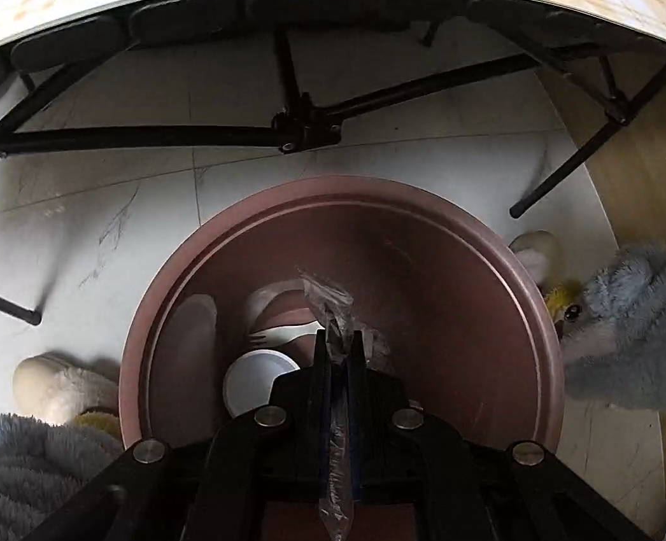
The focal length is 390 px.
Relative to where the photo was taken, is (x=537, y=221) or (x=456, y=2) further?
(x=537, y=221)

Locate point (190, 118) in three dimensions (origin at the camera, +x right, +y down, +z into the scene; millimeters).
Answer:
(-242, -254, 596)

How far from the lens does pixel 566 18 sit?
0.090 m

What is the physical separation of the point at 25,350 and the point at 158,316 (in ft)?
1.536

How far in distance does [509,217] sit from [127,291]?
2.078ft

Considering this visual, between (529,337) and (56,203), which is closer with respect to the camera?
(529,337)

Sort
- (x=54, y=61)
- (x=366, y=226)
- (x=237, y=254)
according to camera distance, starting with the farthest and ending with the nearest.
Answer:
(x=366, y=226) > (x=237, y=254) > (x=54, y=61)

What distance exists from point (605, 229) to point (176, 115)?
0.867 meters

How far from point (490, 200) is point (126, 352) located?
624 millimetres

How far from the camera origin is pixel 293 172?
60.0 centimetres

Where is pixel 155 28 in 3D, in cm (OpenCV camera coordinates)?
(-4.0, -5.3, 6.8)

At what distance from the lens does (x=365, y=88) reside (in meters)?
0.673

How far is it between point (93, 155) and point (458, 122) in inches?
26.10

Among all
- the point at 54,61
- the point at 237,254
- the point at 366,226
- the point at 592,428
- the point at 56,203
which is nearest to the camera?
the point at 54,61

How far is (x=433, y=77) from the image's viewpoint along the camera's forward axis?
10.36 inches

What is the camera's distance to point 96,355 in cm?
47.6

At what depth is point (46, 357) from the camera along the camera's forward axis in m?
0.445

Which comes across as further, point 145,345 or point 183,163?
point 183,163

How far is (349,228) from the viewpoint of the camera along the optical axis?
256 mm

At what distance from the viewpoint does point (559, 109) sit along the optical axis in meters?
0.735

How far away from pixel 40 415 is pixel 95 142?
37.7cm

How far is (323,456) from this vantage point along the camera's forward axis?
7.2 centimetres

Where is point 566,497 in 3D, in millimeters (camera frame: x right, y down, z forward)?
(41, 41, 52)
